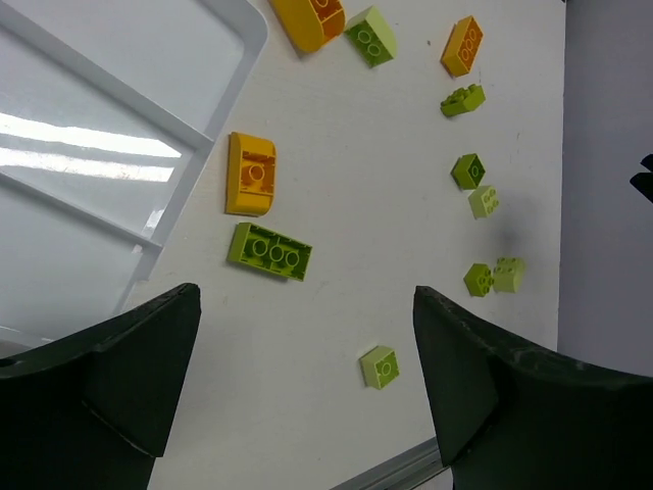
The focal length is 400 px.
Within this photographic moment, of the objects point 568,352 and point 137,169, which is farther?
point 568,352

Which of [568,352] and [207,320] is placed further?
[568,352]

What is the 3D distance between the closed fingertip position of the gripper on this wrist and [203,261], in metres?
0.180

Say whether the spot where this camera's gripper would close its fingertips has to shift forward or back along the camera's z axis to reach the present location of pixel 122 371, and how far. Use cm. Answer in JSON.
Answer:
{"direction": "back", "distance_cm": 5.5}

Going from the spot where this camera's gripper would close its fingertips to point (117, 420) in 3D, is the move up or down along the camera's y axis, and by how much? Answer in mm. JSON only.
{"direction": "down", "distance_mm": 23}

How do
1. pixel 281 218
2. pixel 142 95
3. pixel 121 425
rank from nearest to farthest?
1. pixel 121 425
2. pixel 142 95
3. pixel 281 218

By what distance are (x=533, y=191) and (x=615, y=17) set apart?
14.17 inches

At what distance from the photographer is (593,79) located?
2.365 feet

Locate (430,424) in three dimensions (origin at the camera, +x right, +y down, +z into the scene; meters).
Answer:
(0.138, 0.218, 0.495)

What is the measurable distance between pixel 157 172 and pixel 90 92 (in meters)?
0.063

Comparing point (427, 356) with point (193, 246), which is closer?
point (427, 356)

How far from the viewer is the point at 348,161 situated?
15.58 inches

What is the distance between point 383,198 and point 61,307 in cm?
30.5

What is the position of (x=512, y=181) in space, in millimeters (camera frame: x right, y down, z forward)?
(291, -102, 598)

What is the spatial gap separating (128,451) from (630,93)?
0.883 meters

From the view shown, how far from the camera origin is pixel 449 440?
106 mm

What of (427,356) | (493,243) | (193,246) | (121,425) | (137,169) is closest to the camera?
(121,425)

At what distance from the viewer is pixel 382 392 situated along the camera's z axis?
0.439 metres

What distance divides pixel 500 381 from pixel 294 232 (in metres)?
0.292

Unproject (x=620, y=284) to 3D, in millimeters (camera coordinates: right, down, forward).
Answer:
(532, 62, 697)

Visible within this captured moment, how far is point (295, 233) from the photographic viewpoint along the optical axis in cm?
36.0

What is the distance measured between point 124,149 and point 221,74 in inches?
3.83

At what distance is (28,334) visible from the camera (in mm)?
240

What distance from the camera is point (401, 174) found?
0.444m

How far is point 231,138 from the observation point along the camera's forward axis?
312 mm

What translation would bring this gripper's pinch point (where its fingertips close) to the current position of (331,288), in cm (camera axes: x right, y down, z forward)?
(1.7, 2.1, 23.9)

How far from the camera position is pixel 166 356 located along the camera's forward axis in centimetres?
12.0
